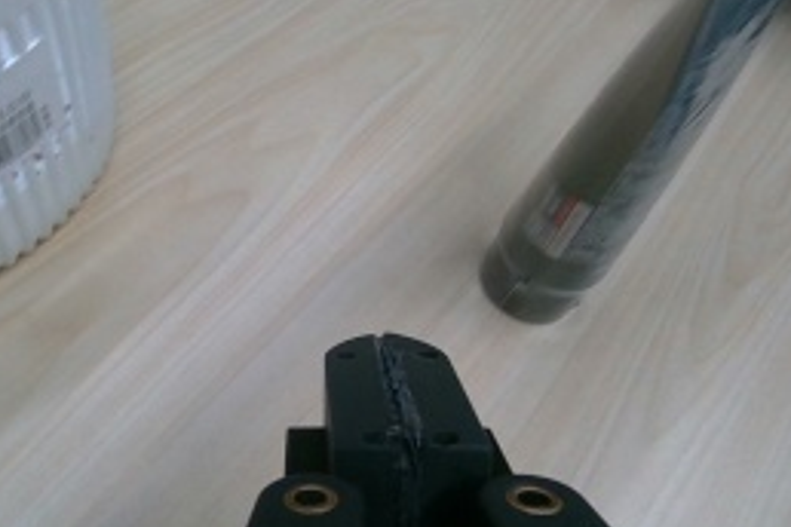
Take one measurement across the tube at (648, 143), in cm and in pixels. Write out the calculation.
Real size ≈ 3.0 cm
Opposite edges: (592, 103), (679, 166)
Size in the image = √((679 − 592)² + (166 − 103)²) = 107 px
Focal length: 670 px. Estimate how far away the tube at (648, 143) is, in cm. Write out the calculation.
Distance = focal length × real size / size in the image = 670 × 3.0 / 107 = 18.8 cm
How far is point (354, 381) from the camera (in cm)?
10.8
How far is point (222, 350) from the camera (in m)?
0.219
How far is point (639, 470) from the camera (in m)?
0.218
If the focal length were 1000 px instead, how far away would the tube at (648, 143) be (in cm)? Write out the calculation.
Distance = focal length × real size / size in the image = 1000 × 3.0 / 107 = 28.0 cm
